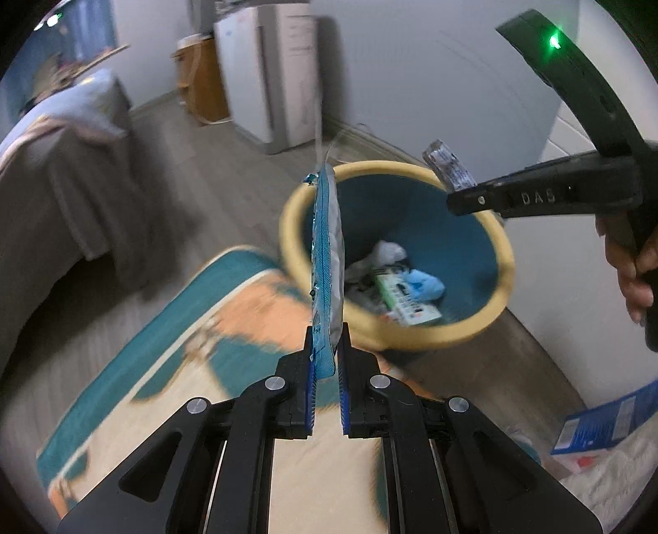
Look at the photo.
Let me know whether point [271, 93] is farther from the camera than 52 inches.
no
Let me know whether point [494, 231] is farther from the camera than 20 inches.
no
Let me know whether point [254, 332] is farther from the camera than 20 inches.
no
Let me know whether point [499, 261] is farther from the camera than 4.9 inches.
yes
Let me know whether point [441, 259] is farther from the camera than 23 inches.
no
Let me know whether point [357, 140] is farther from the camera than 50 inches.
no
